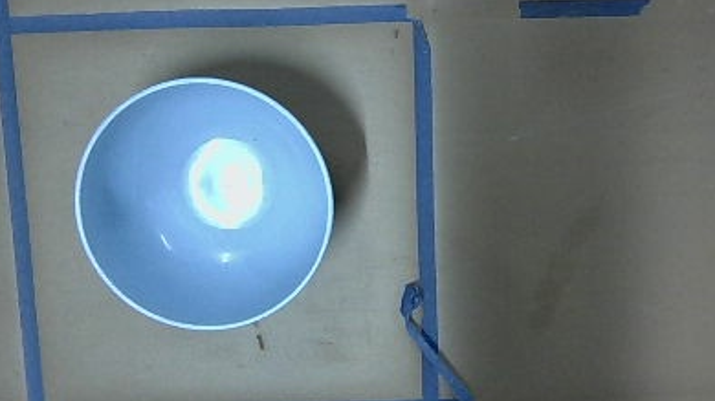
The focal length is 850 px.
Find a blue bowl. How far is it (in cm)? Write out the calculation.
Pixel: (200, 198)
Edges: (76, 204), (332, 204)
Span in pixels = 332 - 76 = 256 px
Real span: about 13.5 cm
Depth = focal length * real span / span in pixels = 850 * 13.5 / 256 = 44.8 cm
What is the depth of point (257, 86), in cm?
48.8
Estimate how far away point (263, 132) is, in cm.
47.9
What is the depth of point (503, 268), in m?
0.50
